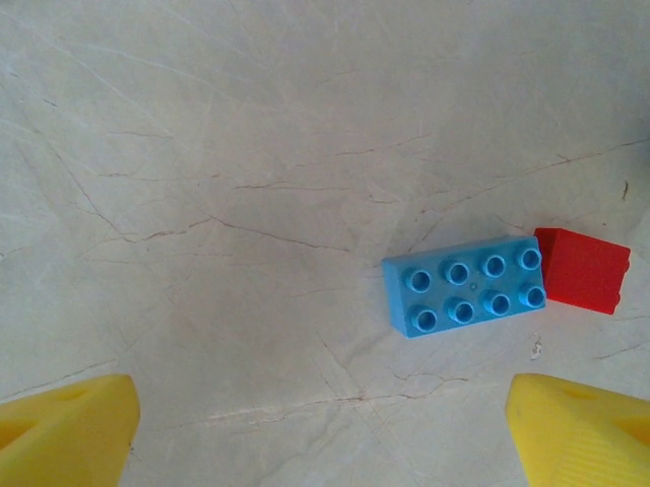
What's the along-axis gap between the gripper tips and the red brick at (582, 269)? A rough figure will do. About 8 cm
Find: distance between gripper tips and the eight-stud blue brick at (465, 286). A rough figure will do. About 9 cm
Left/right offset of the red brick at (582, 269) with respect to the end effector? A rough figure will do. Right by 12 cm
